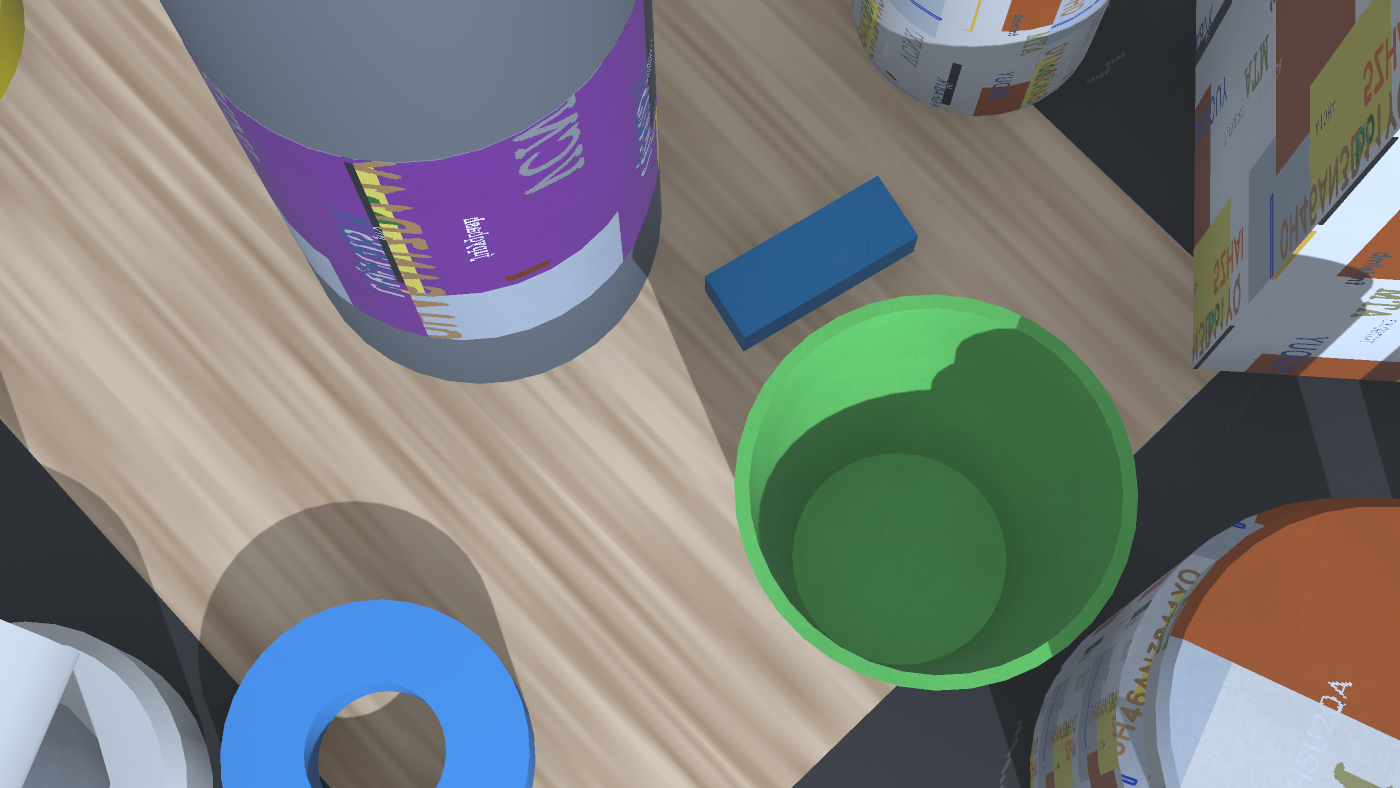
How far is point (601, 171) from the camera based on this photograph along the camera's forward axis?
43.1 cm

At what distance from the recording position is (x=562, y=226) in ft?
1.446

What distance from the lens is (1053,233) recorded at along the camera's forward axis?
541mm

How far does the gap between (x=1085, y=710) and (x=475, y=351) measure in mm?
163

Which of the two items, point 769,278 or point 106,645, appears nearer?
point 106,645

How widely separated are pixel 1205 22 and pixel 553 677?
22.8 cm

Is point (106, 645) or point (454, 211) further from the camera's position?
point (106, 645)

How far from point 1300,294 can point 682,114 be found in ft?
0.535

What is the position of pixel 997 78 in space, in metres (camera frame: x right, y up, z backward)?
(0.071, 0.075, -0.519)

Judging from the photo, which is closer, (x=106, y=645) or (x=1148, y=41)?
(x=106, y=645)

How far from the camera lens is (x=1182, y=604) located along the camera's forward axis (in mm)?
391

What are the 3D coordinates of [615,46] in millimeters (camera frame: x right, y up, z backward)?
(-15, 62, -387)

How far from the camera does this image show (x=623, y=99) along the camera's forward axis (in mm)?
414

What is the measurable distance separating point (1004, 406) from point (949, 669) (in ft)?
0.199

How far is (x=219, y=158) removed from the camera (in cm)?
54.6

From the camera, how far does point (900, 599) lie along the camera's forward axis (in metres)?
0.515

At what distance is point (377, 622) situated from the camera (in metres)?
0.498
